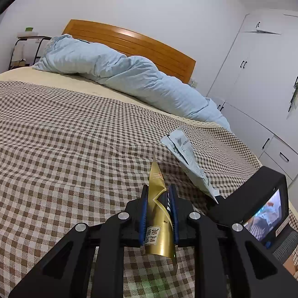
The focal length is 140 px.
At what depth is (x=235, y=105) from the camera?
143.0 cm

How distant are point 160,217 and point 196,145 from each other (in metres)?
0.426

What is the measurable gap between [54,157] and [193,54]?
2.061 meters

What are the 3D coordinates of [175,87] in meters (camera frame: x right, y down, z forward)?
(0.133, -0.326, 0.680)

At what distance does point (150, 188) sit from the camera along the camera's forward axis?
0.363 feet

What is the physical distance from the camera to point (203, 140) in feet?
1.824

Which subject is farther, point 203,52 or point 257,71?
point 203,52

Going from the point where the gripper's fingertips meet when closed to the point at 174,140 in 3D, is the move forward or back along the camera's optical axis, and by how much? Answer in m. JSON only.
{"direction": "forward", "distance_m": 0.034}

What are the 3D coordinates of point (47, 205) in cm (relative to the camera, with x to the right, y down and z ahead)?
(-11.3, 6.0, 11.7)

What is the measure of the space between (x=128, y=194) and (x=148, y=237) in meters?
0.113

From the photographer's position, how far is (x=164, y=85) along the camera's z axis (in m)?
0.655

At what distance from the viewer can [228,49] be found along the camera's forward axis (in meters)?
1.546

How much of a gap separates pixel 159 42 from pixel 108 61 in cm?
112.2

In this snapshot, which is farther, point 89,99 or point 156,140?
point 89,99

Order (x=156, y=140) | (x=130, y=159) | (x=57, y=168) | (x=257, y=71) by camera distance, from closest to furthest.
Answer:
(x=57, y=168)
(x=130, y=159)
(x=156, y=140)
(x=257, y=71)

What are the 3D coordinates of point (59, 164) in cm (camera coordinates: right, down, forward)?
(-12.9, 2.1, 17.3)

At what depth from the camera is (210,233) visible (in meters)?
0.055

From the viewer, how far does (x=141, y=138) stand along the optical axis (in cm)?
34.0

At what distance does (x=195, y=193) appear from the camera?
238mm

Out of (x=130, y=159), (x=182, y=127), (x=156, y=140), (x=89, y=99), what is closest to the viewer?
(x=130, y=159)

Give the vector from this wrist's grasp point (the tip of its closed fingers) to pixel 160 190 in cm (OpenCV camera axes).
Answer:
(0.1, -0.7, -2.3)

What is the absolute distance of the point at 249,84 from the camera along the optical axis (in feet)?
4.051

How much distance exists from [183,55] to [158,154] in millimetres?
1779

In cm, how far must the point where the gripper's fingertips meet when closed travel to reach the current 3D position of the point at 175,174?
14.5

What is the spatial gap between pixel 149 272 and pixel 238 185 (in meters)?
0.338

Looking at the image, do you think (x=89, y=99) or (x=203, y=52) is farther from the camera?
(x=203, y=52)

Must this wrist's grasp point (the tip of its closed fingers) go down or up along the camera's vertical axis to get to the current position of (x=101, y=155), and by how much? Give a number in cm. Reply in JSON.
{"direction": "up", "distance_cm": 2.9}
